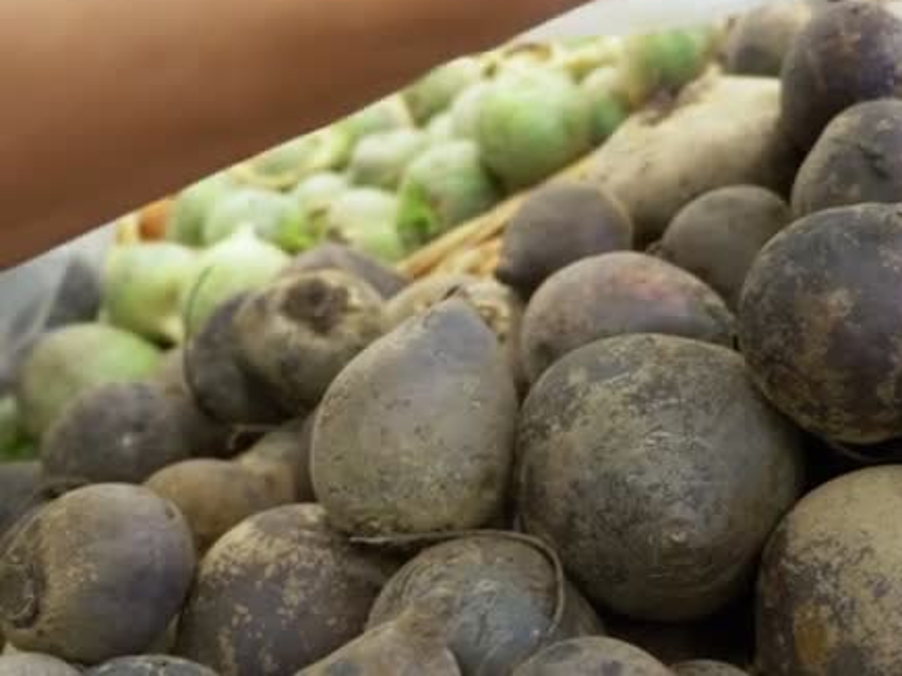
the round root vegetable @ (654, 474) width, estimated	92 mm
